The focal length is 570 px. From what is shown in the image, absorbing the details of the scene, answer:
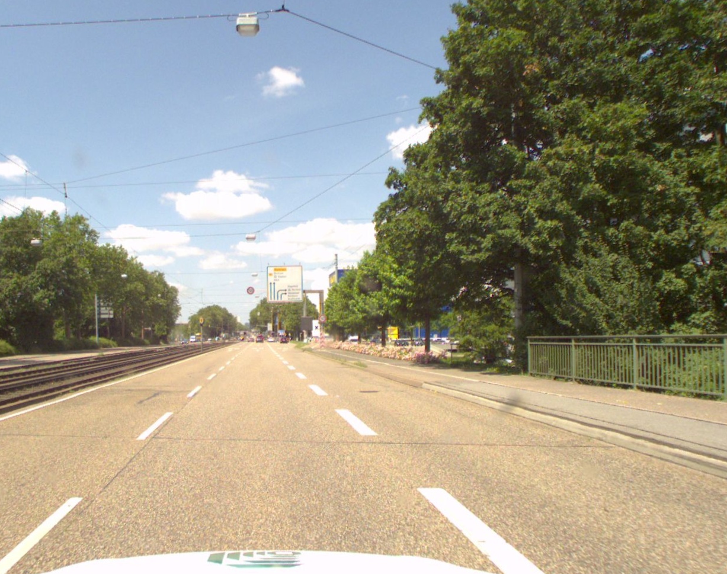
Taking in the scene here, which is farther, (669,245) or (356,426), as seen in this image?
(669,245)

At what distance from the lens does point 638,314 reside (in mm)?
15464

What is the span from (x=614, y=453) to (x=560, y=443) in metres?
0.70

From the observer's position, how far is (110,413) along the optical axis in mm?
9825

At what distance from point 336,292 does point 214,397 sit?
172ft

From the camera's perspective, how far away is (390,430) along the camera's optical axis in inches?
339

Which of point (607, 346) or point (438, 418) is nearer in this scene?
point (438, 418)

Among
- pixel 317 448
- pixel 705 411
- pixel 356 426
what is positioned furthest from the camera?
pixel 705 411

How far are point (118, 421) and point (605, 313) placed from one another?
12.2 m

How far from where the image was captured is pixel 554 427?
916 centimetres

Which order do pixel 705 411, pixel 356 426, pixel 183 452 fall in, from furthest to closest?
pixel 705 411 > pixel 356 426 > pixel 183 452

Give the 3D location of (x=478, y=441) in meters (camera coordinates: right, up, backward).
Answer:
(1.43, -2.02, -7.93)

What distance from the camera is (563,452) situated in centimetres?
728

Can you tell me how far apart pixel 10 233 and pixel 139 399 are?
49027 mm

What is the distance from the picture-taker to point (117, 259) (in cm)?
6738

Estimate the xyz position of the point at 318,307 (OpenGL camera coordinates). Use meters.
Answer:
(-4.77, -1.96, -56.12)

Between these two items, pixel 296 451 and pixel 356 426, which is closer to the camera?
pixel 296 451

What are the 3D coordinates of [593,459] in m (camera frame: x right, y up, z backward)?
(2.49, -1.94, -7.02)

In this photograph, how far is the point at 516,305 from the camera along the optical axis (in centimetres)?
2167

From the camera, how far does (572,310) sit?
56.7 feet

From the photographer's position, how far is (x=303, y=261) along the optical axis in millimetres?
56074

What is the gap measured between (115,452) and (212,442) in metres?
1.27

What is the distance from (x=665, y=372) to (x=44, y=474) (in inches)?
476
